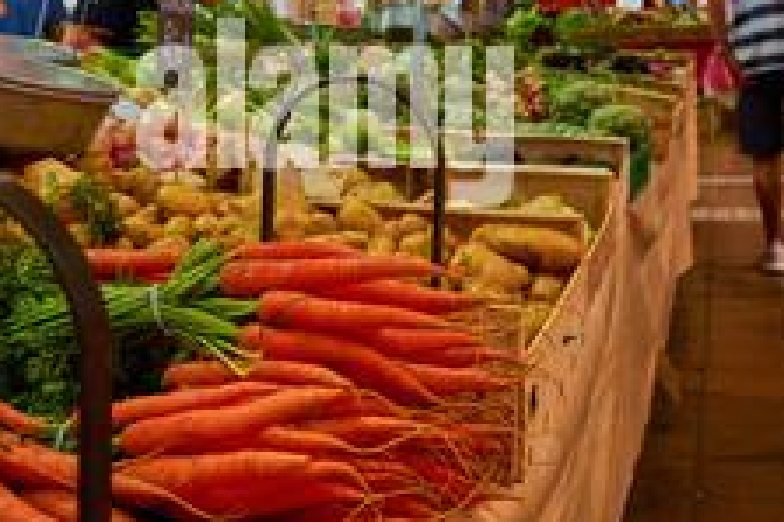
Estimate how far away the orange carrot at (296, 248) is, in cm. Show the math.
Endpoints: (235, 249), (358, 249)
Actual span ≈ 17.4 cm
Span in the image = 358 - 235 = 123 px
Focal length ≈ 1190 px
Depth = focal length × actual span / span in the image = 1190 × 17.4 / 123 = 168.3 cm
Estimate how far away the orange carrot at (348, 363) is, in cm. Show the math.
Endpoints: (258, 335), (434, 395)
Actual span ≈ 23.3 cm
Span in the image = √((434 - 258)² + (395 - 335)²) = 186 px
Depth = focal length × actual span / span in the image = 1190 × 23.3 / 186 = 149.1 cm
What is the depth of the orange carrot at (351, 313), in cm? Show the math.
Endpoints: (258, 305), (446, 331)
Actual span ≈ 24.3 cm
Span in the image = √((446 - 258)² + (331 - 305)²) = 190 px
Depth = focal length × actual span / span in the image = 1190 × 24.3 / 190 = 152.2 cm
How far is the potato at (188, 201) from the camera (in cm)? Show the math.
Endpoints: (158, 196), (209, 201)
Actual span ≈ 10.1 cm
Span in the image = √((209 - 158)² + (201 - 196)²) = 51 px
Depth = focal length × actual span / span in the image = 1190 × 10.1 / 51 = 235.7 cm
